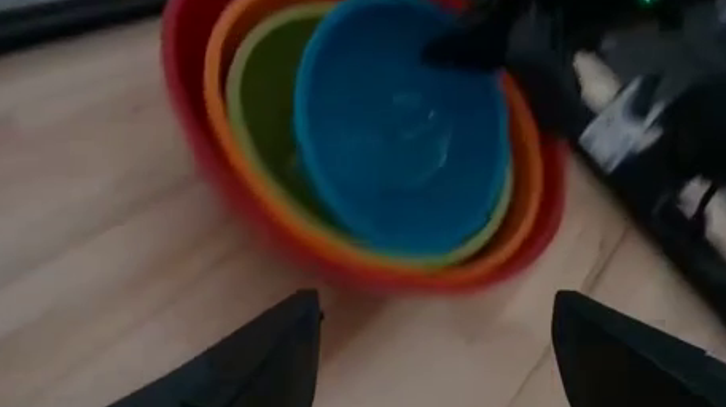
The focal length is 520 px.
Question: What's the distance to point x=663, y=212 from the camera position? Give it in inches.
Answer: roughly 20.5 inches

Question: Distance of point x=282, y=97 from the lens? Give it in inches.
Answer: roughly 12.8 inches

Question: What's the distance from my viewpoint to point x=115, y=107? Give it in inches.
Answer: roughly 13.9 inches

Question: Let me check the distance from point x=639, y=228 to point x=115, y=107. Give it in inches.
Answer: roughly 19.5 inches

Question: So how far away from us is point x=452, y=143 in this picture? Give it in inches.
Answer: roughly 13.6 inches

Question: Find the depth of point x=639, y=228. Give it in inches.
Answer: roughly 20.7 inches

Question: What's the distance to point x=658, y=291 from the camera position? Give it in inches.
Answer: roughly 19.3 inches

